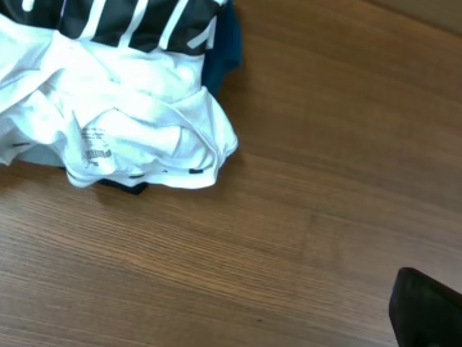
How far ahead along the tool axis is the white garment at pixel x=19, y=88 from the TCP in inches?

7.8 in

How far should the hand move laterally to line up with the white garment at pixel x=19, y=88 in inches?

left 4.6 in

